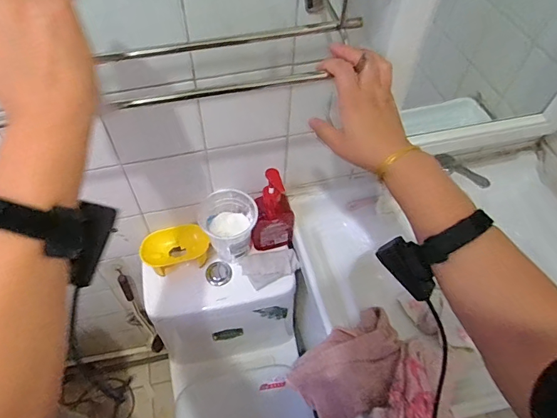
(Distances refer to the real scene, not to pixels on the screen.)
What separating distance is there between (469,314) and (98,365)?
1.53 meters

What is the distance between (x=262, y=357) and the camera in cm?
113.6

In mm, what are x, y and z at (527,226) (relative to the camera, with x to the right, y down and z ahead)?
(577, 41, 1004)

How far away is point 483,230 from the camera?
1.381 feet

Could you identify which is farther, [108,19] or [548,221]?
[548,221]

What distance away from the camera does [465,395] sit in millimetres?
712

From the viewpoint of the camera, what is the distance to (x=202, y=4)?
52.8 cm

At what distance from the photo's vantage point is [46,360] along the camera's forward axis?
26.0 cm

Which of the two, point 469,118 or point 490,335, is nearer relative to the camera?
point 490,335

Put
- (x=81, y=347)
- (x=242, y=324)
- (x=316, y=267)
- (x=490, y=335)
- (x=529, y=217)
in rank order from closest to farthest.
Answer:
(x=490, y=335) → (x=316, y=267) → (x=529, y=217) → (x=242, y=324) → (x=81, y=347)

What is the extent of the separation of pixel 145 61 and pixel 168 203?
0.33 metres

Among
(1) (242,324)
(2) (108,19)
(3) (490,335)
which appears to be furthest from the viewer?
(1) (242,324)

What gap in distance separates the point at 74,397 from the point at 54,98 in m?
1.50

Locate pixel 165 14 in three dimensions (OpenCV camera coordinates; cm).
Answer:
(-14.9, -25.5, 52.1)

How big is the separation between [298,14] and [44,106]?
1.332 feet

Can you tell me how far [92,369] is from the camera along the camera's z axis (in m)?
1.53

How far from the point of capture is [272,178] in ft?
2.56

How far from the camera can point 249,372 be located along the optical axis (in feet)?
3.52

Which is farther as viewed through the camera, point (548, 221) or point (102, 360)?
point (102, 360)

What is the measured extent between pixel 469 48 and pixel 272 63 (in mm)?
771

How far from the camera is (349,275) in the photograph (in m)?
0.94

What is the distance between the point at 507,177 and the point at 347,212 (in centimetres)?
37.9

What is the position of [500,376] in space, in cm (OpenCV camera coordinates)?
(20.5, 15.7, 39.8)
